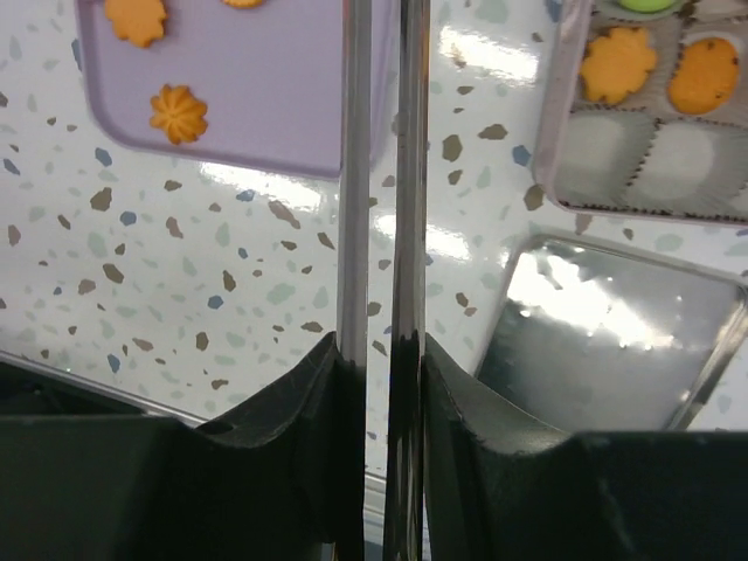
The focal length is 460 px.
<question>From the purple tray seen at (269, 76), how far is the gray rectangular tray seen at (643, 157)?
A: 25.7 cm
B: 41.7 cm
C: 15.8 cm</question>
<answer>A</answer>
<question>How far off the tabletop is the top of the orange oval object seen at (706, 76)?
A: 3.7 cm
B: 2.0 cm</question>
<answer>B</answer>
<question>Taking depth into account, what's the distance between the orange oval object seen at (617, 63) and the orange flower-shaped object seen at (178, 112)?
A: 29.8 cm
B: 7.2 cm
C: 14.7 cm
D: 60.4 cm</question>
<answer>A</answer>
